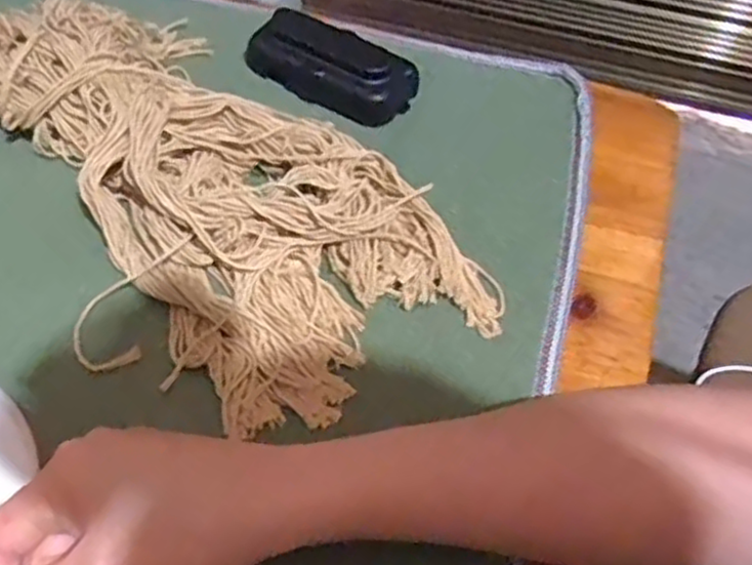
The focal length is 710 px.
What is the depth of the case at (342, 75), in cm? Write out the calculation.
Edge pixels: (251, 35), (410, 103)
True size ≈ 10.8 cm
Size in pixels = √((410 − 251)² + (103 − 35)²) = 173 px
Depth = focal length × true size ÷ size in pixels = 710 × 10.8 ÷ 173 = 44.3 cm
